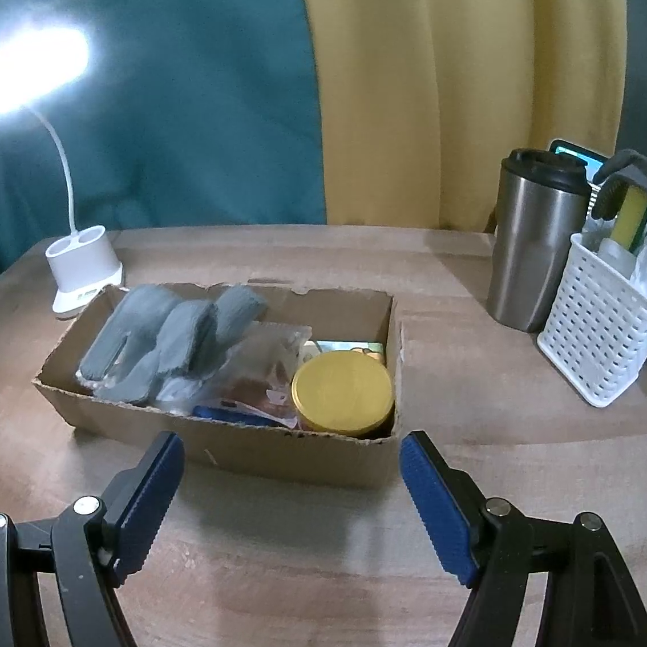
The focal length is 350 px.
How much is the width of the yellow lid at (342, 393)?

5.5 centimetres.

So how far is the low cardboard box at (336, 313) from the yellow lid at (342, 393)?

8.8 centimetres.

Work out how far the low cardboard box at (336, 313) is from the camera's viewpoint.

26.0 centimetres.

